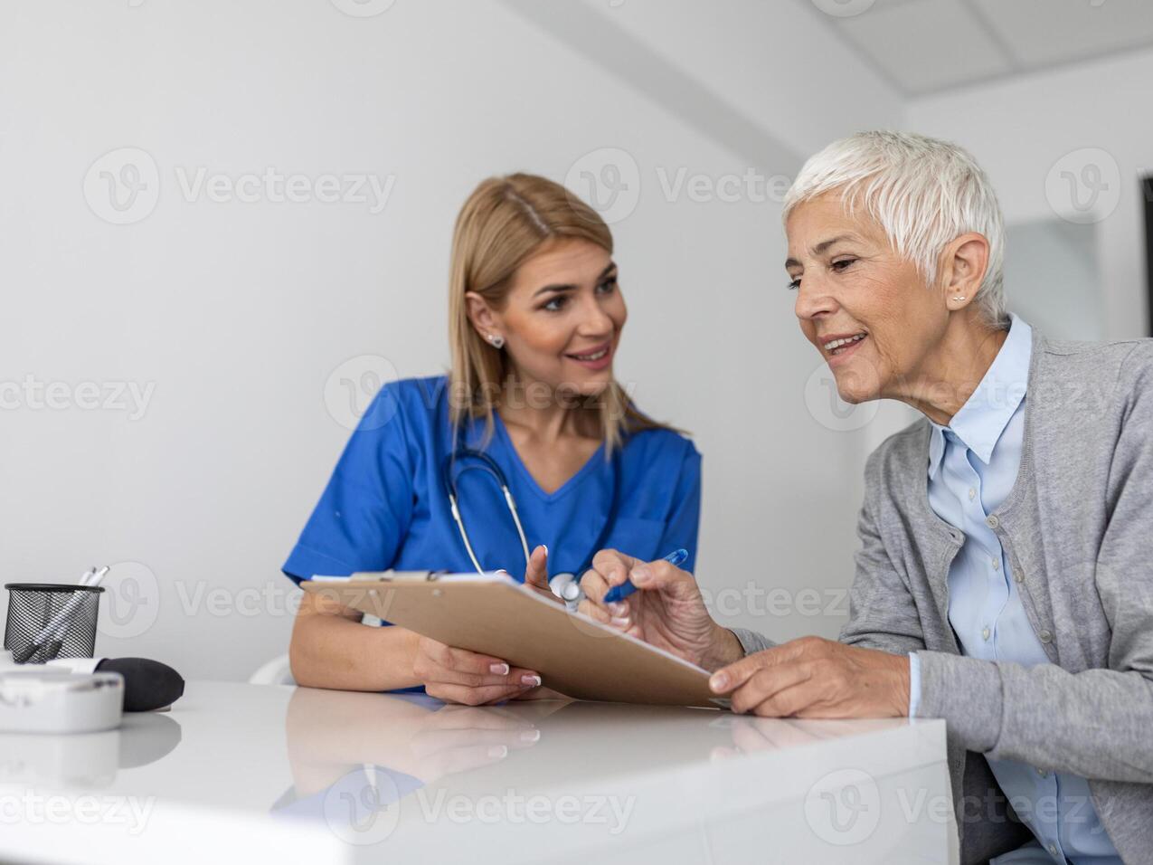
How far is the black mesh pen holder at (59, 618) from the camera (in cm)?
136.9
